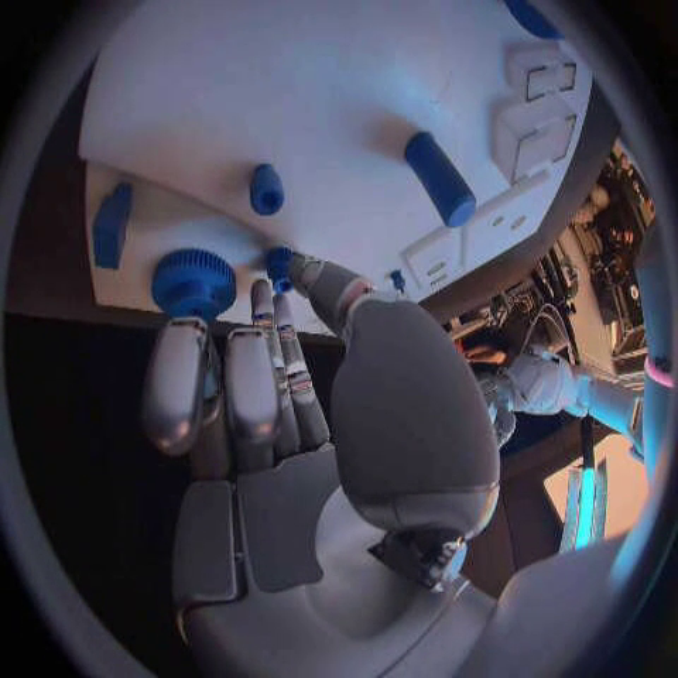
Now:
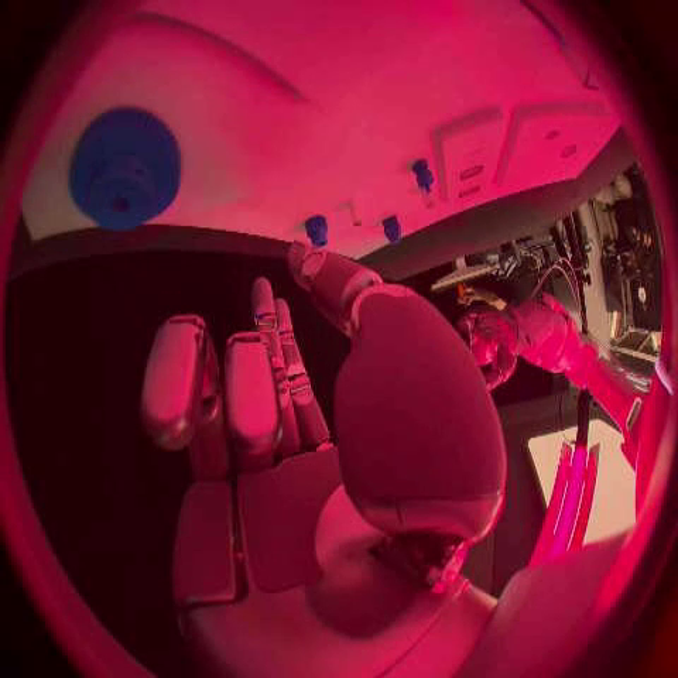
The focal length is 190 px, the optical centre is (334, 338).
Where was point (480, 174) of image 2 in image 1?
[444, 267]
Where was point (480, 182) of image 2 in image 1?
[446, 271]
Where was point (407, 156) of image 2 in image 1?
[384, 271]
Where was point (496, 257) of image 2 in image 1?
[488, 310]
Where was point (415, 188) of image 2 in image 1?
[395, 287]
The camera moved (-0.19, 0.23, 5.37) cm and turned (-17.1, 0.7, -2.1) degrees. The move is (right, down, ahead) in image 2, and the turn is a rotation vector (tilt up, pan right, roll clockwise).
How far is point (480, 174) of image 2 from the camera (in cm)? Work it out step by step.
Match in image 1: (444, 267)
Lens distortion: too large to triangulate
Depth ≈ 12.2 cm
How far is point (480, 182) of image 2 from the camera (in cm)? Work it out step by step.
Match in image 1: (446, 271)
Lens distortion: too large to triangulate
Depth ≈ 13.5 cm
